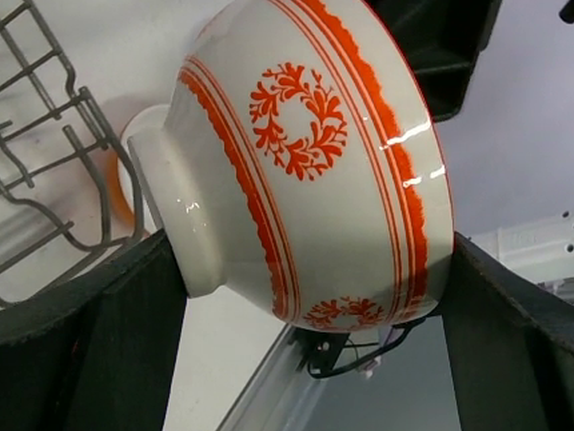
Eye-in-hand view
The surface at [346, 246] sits 12.0 cm from the camera.
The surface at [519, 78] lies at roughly 69.2 cm from the camera.
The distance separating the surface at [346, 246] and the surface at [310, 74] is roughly 4.0 cm.
